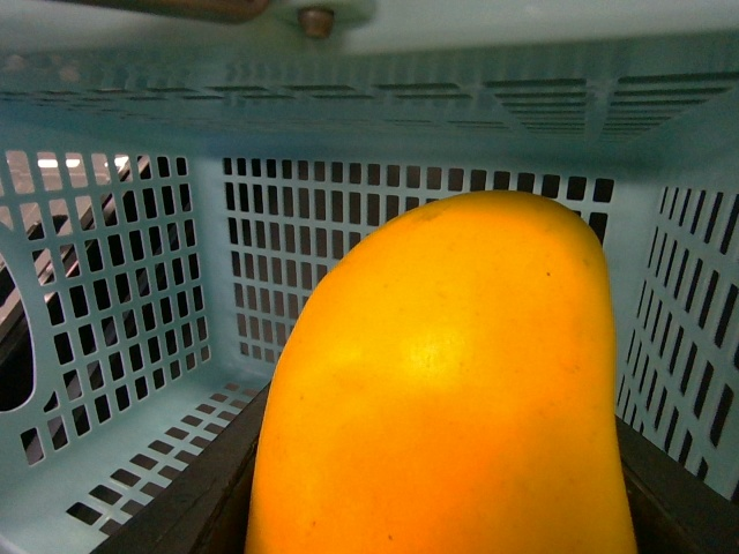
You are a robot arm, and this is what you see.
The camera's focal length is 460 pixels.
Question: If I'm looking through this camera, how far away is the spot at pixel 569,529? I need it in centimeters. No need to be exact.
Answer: 6 cm

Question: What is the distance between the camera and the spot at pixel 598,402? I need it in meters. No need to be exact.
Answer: 0.07 m

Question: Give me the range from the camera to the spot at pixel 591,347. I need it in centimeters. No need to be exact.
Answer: 7 cm

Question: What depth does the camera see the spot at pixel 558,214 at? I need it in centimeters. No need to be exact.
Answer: 7 cm

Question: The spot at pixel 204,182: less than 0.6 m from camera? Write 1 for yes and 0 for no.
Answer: 1

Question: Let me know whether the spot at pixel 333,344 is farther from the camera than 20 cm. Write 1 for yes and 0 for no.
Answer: 0

